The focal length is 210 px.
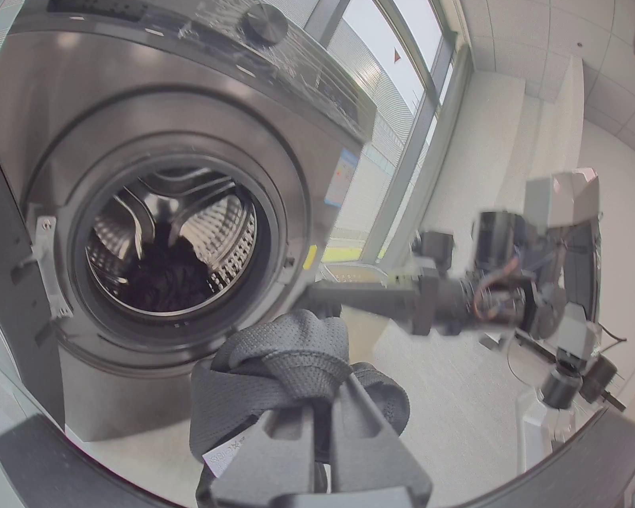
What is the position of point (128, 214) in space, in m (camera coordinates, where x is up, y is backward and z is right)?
(0.090, -0.368, -0.438)

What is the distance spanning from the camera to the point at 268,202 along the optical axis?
0.31 metres

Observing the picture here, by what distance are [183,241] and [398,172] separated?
1.91 m

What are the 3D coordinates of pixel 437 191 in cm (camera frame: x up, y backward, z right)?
(68.2, -201.2, 132.1)

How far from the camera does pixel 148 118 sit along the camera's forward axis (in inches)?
5.90

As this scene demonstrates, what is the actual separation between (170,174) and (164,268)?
223mm

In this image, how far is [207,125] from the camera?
198 mm

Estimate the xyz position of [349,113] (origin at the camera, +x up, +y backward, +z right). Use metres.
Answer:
(0.248, -0.316, 0.056)

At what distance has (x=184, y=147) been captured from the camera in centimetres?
19.2

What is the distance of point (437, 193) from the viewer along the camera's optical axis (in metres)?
2.02

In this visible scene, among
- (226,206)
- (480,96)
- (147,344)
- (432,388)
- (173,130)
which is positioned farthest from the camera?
(480,96)

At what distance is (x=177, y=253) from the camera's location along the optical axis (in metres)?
0.43

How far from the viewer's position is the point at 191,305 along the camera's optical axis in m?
0.39

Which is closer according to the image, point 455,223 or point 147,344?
point 147,344

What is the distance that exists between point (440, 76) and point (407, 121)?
72.3 centimetres

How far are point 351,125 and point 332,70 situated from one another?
10.2 centimetres

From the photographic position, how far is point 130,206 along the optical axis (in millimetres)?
361

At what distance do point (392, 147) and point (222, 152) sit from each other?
5.935 ft

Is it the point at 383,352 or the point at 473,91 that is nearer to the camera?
the point at 383,352

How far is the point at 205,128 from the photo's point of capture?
0.20m

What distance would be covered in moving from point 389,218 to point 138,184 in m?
1.97

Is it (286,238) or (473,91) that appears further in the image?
(473,91)

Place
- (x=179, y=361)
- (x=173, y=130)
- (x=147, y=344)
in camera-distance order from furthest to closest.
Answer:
(x=179, y=361), (x=147, y=344), (x=173, y=130)
